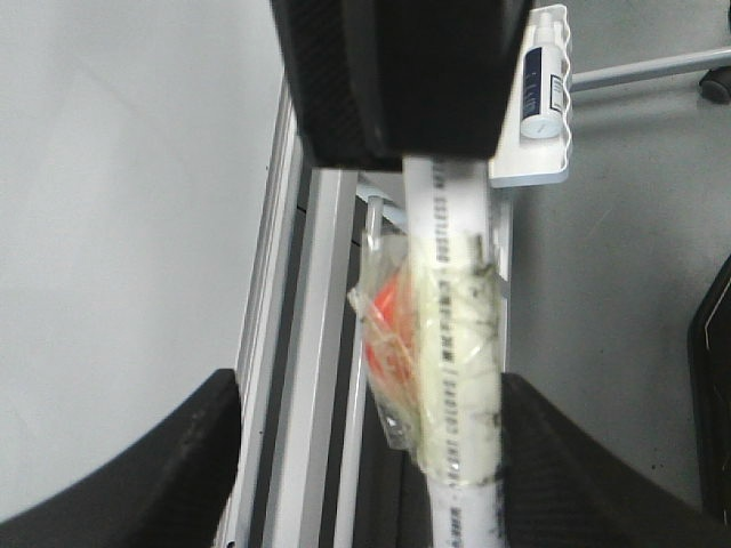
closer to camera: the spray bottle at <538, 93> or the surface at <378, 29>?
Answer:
surface at <378, 29>
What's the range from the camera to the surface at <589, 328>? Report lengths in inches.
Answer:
37.0
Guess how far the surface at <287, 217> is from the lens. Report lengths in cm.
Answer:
25.5
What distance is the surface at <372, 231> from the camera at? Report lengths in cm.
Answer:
34.5
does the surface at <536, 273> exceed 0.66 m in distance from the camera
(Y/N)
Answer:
Y
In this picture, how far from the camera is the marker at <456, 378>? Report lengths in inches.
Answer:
3.9
